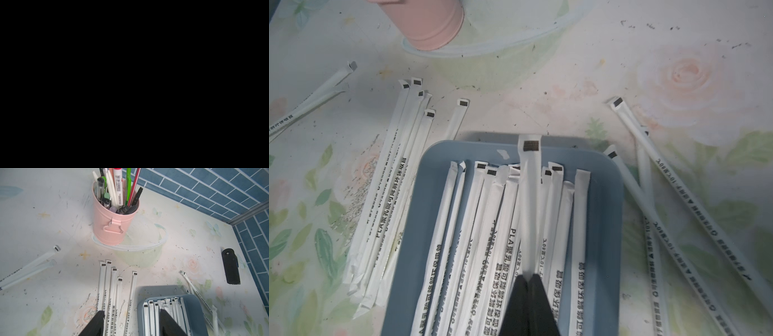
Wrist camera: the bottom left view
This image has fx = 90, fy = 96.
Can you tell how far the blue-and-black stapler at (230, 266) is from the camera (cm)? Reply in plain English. Relative to the camera, the blue-and-black stapler at (230, 266) sits at a depth of 42.6 cm.
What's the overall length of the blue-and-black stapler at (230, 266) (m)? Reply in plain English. In real life, the blue-and-black stapler at (230, 266) is about 0.160 m long.
